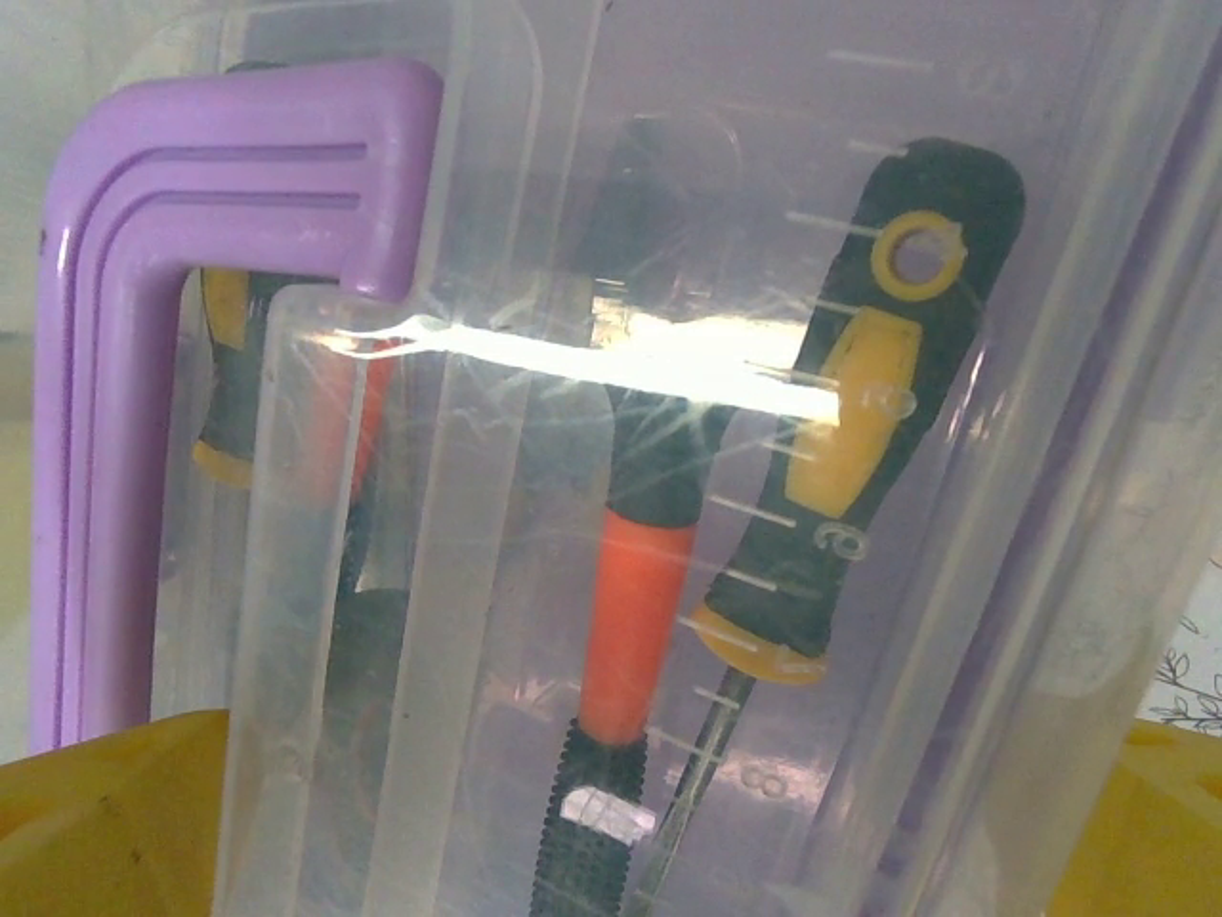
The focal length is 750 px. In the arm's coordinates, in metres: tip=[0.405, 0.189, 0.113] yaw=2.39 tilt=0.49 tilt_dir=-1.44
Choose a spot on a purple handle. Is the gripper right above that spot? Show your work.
Purple handle: at (270, 170)
Spot straight below the gripper: (626, 742)
Error right in the picture ≈ -0.038 m
Error up in the picture ≈ 0.070 m
Picture right, in the arm's axes = (cos(yaw), sin(yaw)) = (cos(2.39), sin(2.39)) = (-0.731, 0.683)
Picture up, in the arm's axes = (-sin(yaw), cos(yaw)) = (-0.683, -0.731)
Move = error right × picture right + error up × picture up = -0.038 × (-0.731, 0.683) + 0.070 × (-0.683, -0.731) = (-0.020, -0.077) m
New position = tip + move = (0.405, 0.189) + (-0.020, -0.077) = (0.385, 0.112) m
Distance to move = √((-0.020)² + (-0.077)²) = 0.080 m
Lined up (within 0.02 m)? 0.080 ≥ 0.02, so no
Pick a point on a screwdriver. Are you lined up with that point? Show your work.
Screwdriver: at (898, 329)
Spot straight below the gripper: (626, 742)
Error right in the picture ≈ 0.030 m
Error up in the picture ≈ 0.050 m
Picture right, in the arm's axes = (cos(yaw), sin(yaw)) = (cos(2.39), sin(2.39)) = (-0.731, 0.683)
Picture up, in the arm's axes = (-sin(yaw), cos(yaw)) = (-0.683, -0.731)
Move = error right × picture right + error up × picture up = 0.030 × (-0.731, 0.683) + 0.050 × (-0.683, -0.731) = (-0.056, -0.016) m
New position = tip + move = (0.405, 0.189) + (-0.056, -0.016) = (0.349, 0.173) m
Distance to move = √((-0.056)² + (-0.016)²) = 0.058 m
Lined up (within 0.02 m)? 0.058 ≥ 0.02, so no
